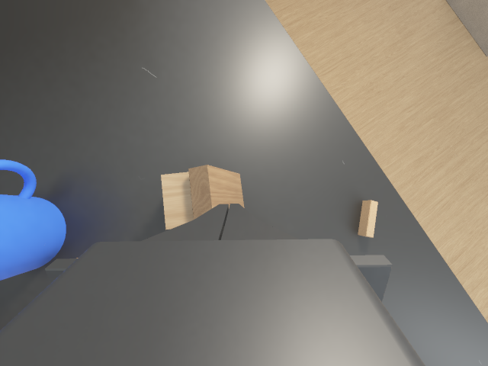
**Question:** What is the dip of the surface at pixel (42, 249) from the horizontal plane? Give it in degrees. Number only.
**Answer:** 90

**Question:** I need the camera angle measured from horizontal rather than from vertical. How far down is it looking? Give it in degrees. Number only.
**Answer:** 80

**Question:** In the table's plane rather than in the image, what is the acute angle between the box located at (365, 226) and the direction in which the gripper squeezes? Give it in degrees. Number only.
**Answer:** 76

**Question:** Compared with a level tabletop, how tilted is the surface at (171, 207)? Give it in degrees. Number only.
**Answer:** 0

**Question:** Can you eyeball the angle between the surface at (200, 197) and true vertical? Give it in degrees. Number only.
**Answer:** 63

